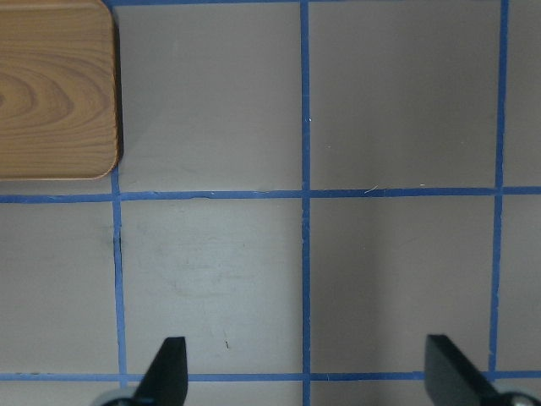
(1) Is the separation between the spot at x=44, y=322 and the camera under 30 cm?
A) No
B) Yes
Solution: A
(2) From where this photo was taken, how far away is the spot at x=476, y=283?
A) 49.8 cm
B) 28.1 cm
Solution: A
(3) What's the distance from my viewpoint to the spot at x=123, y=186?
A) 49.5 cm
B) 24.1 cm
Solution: A
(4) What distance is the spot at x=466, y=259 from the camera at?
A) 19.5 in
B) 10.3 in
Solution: A
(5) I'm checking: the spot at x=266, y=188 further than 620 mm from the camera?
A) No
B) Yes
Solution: A
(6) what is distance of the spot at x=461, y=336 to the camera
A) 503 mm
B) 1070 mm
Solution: A
